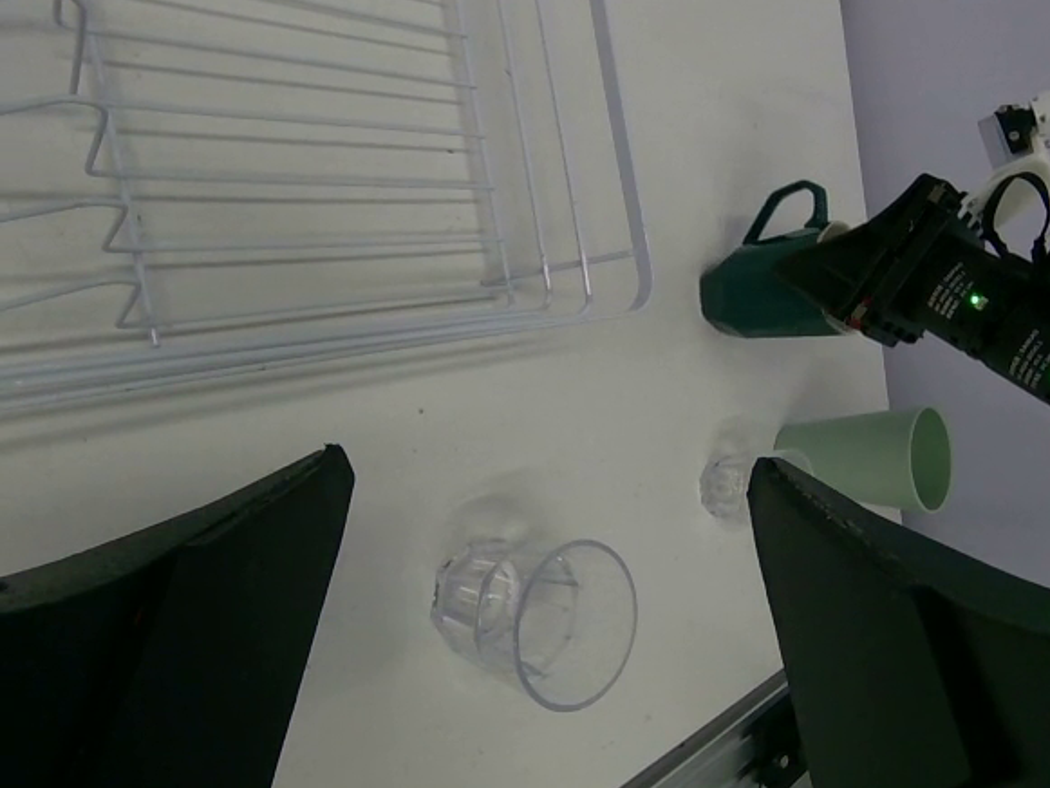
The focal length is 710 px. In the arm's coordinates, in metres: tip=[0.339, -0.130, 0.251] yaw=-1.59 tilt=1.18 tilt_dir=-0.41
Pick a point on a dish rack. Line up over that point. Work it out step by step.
Dish rack: at (282, 154)
Spot straight below the gripper: (213, 475)
Error right in the image ~ 0.018 m
Error up in the image ~ 0.161 m
Image right, in the arm's axes = (cos(yaw), sin(yaw)) = (cos(-1.59), sin(-1.59)) = (-0.019, -1.000)
Image up, in the arm's axes = (-sin(yaw), cos(yaw)) = (1.000, -0.019)
Move = error right * image right + error up * image up = 0.018 * (-0.019, -1.000) + 0.161 * (1.000, -0.019) = (0.161, -0.021) m
New position = tip + move = (0.339, -0.130) + (0.161, -0.021) = (0.500, -0.151) m
Length of the move = sqrt(0.161**2 + (-0.021)**2) = 0.162 m
Already lined up (within 0.02 m)? 0.162 >= 0.02, so no
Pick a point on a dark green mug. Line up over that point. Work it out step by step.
Dark green mug: at (745, 299)
Spot straight below the gripper: (213, 475)
Error right in the image ~ 0.354 m
Error up in the image ~ 0.142 m
Image right, in the arm's axes = (cos(yaw), sin(yaw)) = (cos(-1.59), sin(-1.59)) = (-0.019, -1.000)
Image up, in the arm's axes = (-sin(yaw), cos(yaw)) = (1.000, -0.019)
Move = error right * image right + error up * image up = 0.354 * (-0.019, -1.000) + 0.142 * (1.000, -0.019) = (0.135, -0.357) m
New position = tip + move = (0.339, -0.130) + (0.135, -0.357) = (0.474, -0.487) m
Length of the move = sqrt(0.135**2 + (-0.357)**2) = 0.382 m
Already lined up (within 0.02 m)? 0.382 >= 0.02, so no
